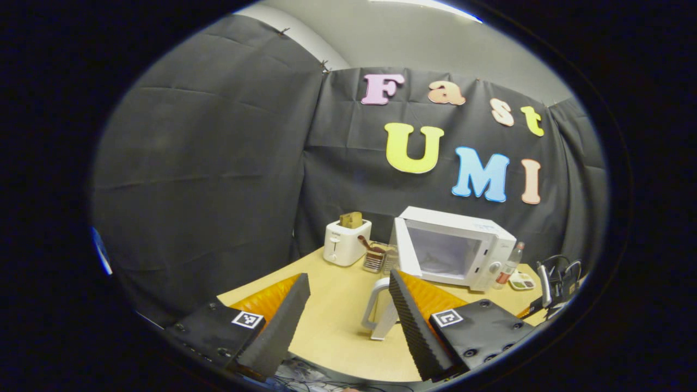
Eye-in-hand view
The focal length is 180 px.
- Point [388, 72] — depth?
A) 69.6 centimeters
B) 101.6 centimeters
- B) 101.6 centimeters
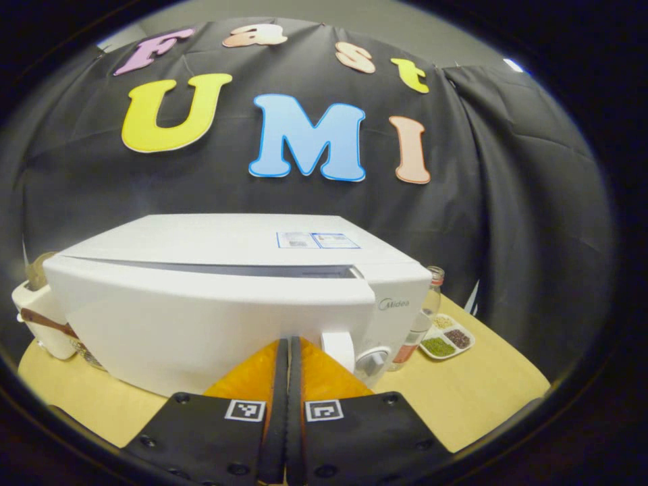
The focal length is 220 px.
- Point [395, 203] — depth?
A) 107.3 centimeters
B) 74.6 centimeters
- B) 74.6 centimeters
